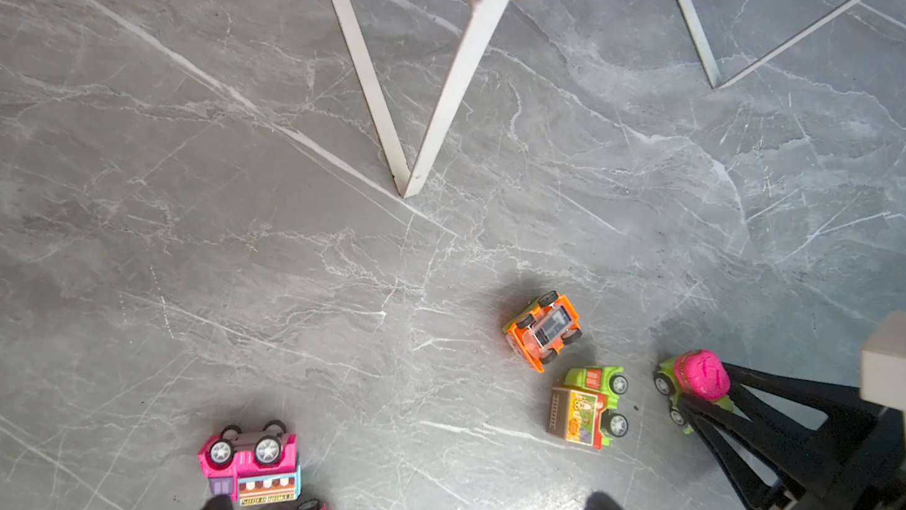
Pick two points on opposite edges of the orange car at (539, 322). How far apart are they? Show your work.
Actual span: about 3.3 cm
Edges: (526, 308), (563, 347)
Span in the image = sqrt((563 - 526)^2 + (347 - 308)^2) = 54 px
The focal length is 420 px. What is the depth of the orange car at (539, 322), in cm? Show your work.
Depth = focal length * actual span / span in the image = 420 * 3.3 / 54 = 25.7 cm
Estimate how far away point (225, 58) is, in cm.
26.6
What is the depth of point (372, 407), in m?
0.253
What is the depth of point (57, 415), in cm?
22.1
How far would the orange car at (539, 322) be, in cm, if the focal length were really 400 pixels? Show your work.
Depth = focal length * actual span / span in the image = 400 * 3.3 / 54 = 24.4 cm
